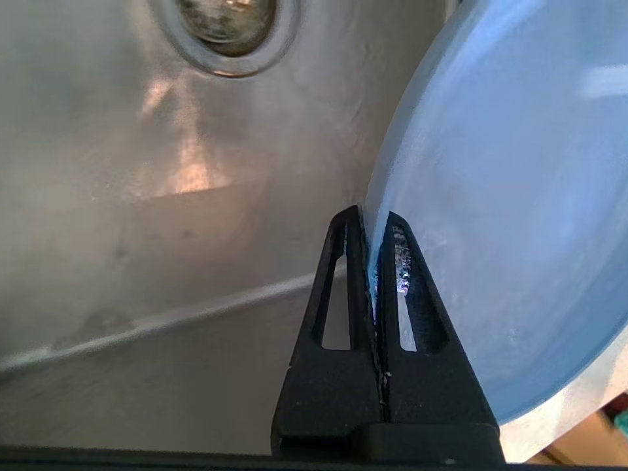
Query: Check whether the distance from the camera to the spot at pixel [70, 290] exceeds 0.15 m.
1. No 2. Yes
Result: 2
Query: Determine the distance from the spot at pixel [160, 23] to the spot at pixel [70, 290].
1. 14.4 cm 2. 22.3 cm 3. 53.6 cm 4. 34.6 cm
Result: 2
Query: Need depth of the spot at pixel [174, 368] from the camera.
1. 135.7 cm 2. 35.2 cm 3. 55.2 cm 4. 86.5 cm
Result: 2
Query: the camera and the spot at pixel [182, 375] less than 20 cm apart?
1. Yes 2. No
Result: 2
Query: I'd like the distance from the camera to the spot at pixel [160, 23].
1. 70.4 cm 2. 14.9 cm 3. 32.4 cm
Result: 3
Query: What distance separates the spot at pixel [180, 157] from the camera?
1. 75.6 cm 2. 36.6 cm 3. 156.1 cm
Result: 2
